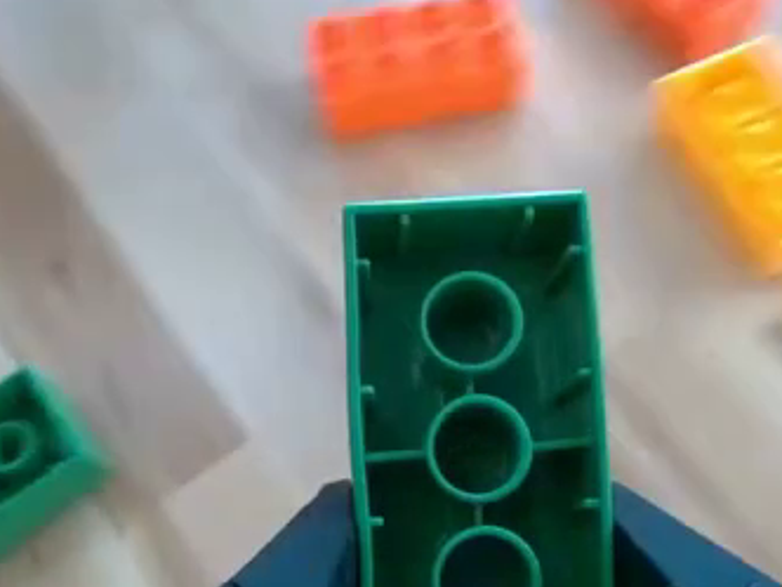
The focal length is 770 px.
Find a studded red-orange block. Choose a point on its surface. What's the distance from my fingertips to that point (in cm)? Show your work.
Where the fingertips would meet: pixel (473, 516), depth ≈ 10.9 cm
Studded red-orange block: pixel (418, 62), depth ≈ 23.5 cm
Forward = object depth − fingertip depth = 23.5 − 10.9 = 12.6 cm
Right of the fingertips ≈ -0.5 cm
Down from the fingertips ≈ -11.8 cm
Total distance = √(forward² + right² + down²) = √(12.6² + (-0.5)² + (-11.8)²) = 17.3 cm
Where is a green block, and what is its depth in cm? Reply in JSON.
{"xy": [474, 371], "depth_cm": 9.3}
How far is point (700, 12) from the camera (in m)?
0.240
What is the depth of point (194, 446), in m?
0.217
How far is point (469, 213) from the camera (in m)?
0.097
